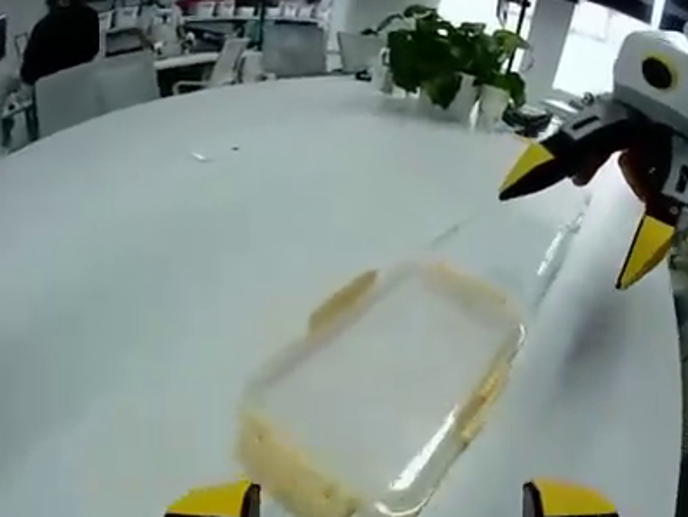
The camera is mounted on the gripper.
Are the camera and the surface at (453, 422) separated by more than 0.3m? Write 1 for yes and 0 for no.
0
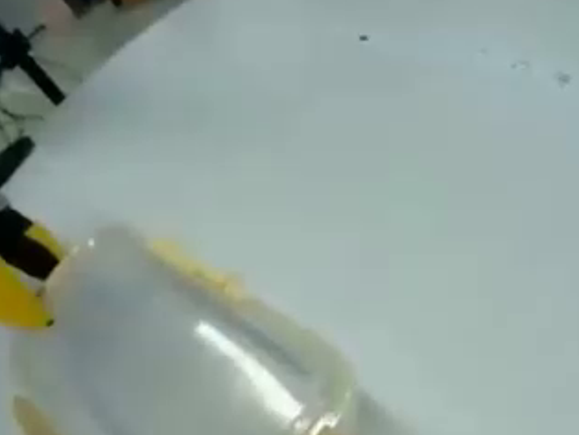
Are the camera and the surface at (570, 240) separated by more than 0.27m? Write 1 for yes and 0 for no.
0
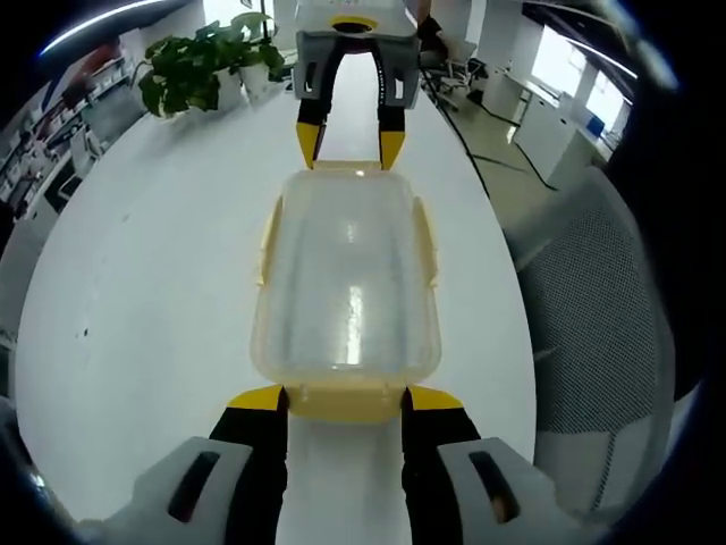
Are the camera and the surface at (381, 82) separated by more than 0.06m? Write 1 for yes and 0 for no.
1
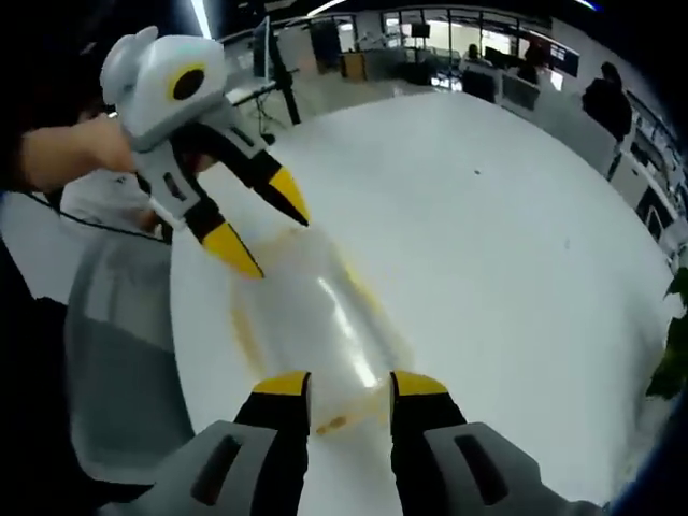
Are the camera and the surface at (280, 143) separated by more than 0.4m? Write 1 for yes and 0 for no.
1
